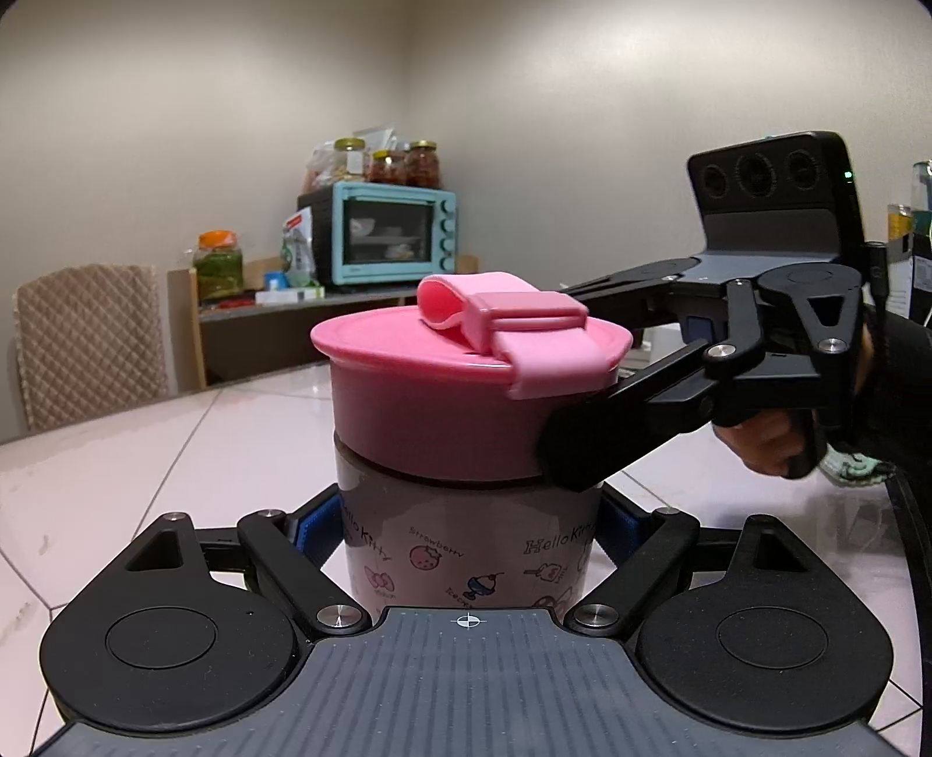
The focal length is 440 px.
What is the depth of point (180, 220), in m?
0.995
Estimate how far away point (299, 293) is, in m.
0.989
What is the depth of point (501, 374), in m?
0.080
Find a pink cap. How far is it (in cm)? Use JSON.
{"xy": [448, 387], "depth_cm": 8.2}
